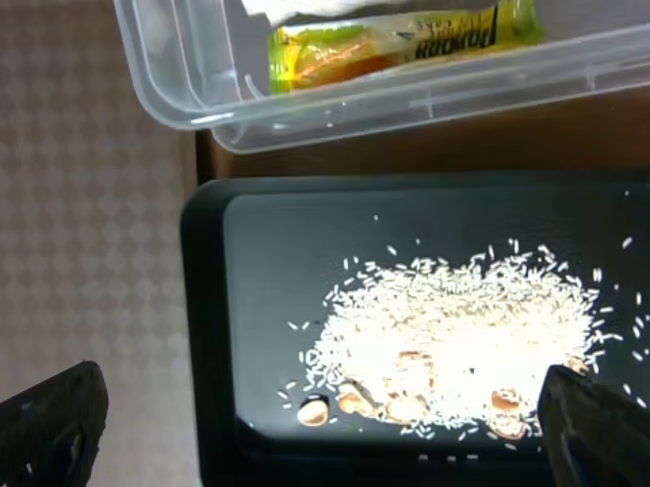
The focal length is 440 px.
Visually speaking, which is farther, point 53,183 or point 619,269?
point 53,183

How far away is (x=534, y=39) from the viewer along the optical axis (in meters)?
0.216

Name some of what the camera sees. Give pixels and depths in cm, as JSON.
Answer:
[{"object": "green-yellow wrapper", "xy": [402, 33], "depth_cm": 21.4}]

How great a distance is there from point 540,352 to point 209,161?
218 mm

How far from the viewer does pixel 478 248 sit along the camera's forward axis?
246 millimetres

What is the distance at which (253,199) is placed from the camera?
0.832 feet

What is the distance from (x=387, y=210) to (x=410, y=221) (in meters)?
0.014

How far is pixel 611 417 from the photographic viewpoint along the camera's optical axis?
71mm

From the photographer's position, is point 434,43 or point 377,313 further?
point 377,313

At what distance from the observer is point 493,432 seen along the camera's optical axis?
26.1 cm

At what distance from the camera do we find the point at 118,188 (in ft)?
0.852

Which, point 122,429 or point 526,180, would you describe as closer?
point 526,180

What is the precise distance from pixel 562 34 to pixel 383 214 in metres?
0.126

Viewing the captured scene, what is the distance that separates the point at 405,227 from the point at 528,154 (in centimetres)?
7.7

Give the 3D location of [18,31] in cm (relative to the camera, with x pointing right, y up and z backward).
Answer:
(-18.0, 12.4, -25.1)

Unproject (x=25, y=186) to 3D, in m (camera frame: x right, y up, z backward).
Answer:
(-0.184, 0.035, -0.264)

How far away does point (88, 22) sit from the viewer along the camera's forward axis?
247mm

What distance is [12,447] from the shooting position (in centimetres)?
7.0
